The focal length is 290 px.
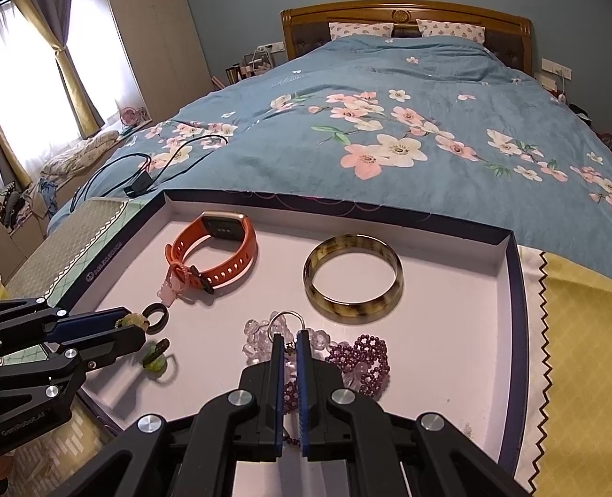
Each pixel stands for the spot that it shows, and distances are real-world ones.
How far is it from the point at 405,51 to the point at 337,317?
5.569ft

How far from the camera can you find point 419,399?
0.394 feet

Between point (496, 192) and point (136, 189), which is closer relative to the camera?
point (496, 192)

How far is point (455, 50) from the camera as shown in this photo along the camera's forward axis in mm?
1171

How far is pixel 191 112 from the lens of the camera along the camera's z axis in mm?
1009

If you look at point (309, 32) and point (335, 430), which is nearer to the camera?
point (335, 430)

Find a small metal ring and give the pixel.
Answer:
(286,322)

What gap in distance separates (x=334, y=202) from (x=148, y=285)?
158 mm

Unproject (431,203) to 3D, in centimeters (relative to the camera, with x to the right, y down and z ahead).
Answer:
(16.0, -6.0, 34.2)

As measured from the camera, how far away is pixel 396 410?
0.118 meters

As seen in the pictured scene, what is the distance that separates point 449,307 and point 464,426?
7.1 centimetres

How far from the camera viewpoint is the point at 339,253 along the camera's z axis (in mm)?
197

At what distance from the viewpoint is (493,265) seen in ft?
0.534

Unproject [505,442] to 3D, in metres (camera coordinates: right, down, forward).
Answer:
(0.087, 0.079, 0.079)

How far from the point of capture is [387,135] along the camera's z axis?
46.5 cm

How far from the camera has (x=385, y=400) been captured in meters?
0.123

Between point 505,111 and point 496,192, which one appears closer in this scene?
point 496,192
